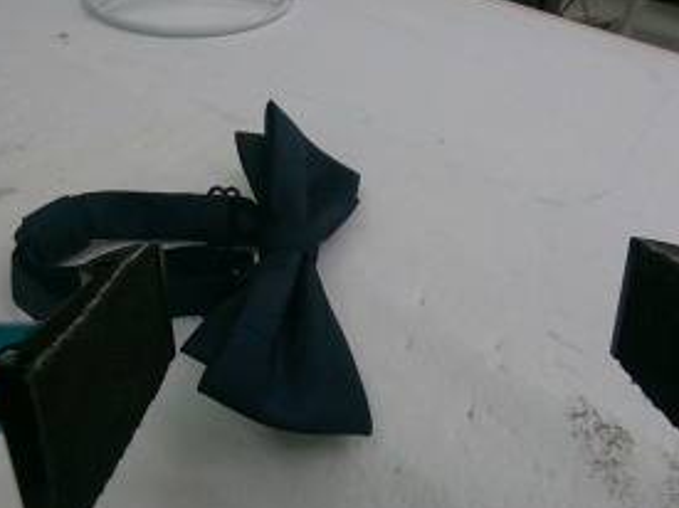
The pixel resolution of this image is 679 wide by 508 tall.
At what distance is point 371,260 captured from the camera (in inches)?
7.73

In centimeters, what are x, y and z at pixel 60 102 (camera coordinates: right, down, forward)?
(-13.5, -7.4, 25.7)

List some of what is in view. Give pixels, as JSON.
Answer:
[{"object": "bow tie", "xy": [287, 297]}]

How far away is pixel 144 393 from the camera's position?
0.088 metres

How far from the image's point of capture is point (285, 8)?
35.1cm

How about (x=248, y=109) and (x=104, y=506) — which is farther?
(x=248, y=109)

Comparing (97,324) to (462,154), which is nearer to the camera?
(97,324)

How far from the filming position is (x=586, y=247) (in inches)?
8.23

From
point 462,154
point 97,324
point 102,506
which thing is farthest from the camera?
point 462,154

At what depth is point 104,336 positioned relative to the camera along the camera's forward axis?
0.248ft

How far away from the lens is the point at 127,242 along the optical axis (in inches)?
7.51

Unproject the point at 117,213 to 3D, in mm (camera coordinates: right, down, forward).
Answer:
(-78, -14, 186)

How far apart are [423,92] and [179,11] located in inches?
6.92

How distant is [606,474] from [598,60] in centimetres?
27.7

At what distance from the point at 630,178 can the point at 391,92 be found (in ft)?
0.408

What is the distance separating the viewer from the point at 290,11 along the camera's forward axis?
0.356 m

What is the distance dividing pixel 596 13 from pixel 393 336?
100.56 inches

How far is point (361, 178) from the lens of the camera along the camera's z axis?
0.756 feet
